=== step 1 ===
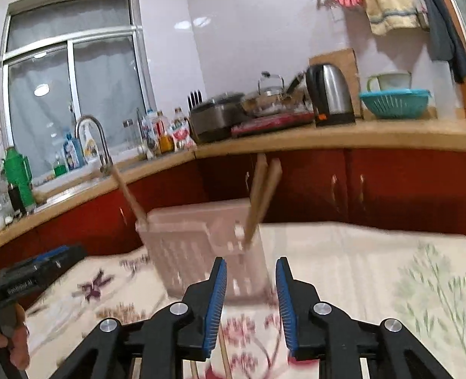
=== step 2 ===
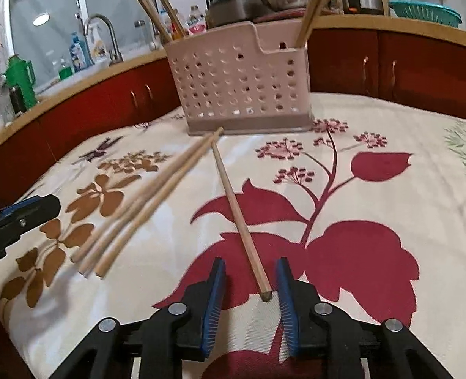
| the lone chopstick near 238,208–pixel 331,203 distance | 0.071 metres |
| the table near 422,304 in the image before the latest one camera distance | 0.208 metres |
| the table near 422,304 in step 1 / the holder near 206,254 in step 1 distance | 0.311 metres |
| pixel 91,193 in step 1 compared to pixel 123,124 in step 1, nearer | pixel 91,193 in step 1 |
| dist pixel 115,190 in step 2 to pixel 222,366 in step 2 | 0.238 metres |
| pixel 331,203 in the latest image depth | 0.166 metres |
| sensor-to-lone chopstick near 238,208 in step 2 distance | 0.175 metres |
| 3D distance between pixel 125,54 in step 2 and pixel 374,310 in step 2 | 1.556 metres |
